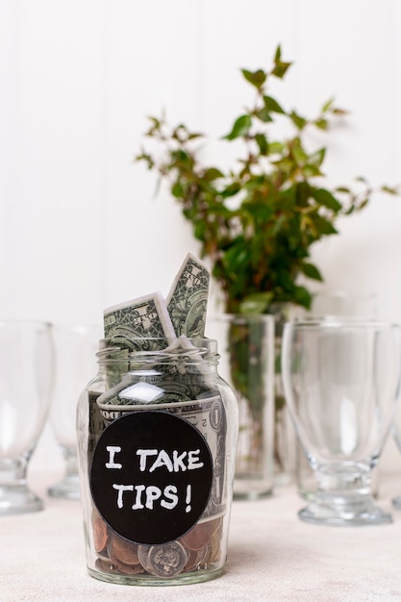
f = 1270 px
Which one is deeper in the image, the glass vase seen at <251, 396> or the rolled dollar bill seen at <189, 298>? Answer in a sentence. Between the rolled dollar bill seen at <189, 298> and the glass vase seen at <251, 396>, the greater distance from the camera belongs to the glass vase.
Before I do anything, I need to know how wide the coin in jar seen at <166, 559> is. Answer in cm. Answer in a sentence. In reality, the coin in jar seen at <166, 559> is 2.2 centimeters wide.
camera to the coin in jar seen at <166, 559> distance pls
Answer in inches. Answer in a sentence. In camera coordinates, the coin in jar seen at <166, 559> has a depth of 27.0 inches.
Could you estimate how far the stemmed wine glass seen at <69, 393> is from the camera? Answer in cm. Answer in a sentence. The stemmed wine glass seen at <69, 393> sits 98.1 centimeters from the camera.
